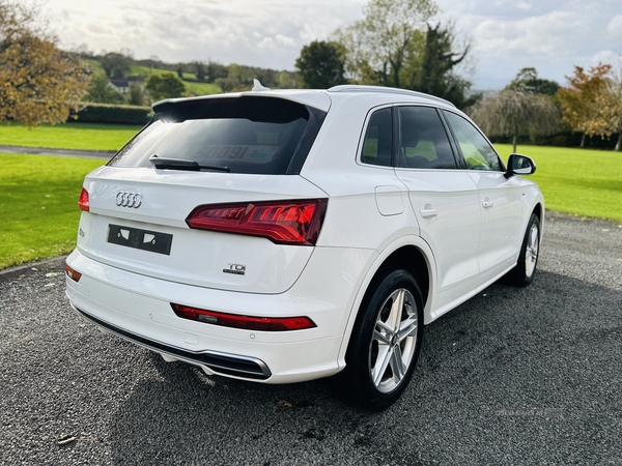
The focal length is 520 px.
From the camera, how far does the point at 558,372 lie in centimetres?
361

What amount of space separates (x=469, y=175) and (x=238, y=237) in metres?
2.21

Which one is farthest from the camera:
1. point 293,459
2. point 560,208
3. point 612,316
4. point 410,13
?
point 410,13

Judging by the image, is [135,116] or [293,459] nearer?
[293,459]

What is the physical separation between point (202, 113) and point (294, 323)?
1427 millimetres

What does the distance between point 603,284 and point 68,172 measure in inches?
608

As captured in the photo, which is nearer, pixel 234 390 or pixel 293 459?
pixel 293 459

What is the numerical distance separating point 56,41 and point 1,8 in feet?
6.31

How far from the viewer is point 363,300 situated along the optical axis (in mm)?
2783

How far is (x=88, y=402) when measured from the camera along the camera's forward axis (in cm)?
306

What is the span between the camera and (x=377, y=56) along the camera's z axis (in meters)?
54.2

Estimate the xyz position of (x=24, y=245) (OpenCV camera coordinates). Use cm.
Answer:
(-383, 17, 693)

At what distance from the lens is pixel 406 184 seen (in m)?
3.08

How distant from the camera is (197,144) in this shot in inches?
114

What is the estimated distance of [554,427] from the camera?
291cm

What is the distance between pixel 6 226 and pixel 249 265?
291 inches

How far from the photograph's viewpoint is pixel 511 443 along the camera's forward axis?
2740 mm

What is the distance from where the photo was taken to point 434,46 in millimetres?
54094

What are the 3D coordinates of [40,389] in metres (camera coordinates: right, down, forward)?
(-1.66, 0.97, 3.19)

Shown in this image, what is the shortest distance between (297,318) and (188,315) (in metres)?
0.52

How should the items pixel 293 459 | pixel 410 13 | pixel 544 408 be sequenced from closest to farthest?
pixel 293 459
pixel 544 408
pixel 410 13

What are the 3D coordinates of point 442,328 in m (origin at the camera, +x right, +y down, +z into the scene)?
(1.11, 0.81, 4.39)
